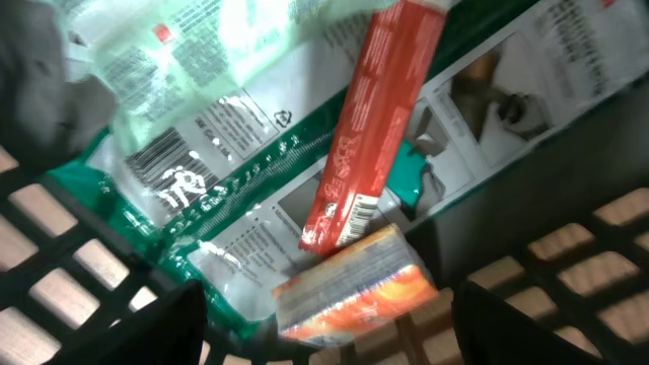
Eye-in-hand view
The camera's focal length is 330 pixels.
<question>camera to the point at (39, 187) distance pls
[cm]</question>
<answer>15 centimeters.</answer>
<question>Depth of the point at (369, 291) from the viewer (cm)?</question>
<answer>15 centimeters.</answer>
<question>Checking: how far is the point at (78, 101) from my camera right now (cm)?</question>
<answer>15 centimeters.</answer>
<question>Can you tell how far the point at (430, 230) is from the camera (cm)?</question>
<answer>18 centimeters.</answer>
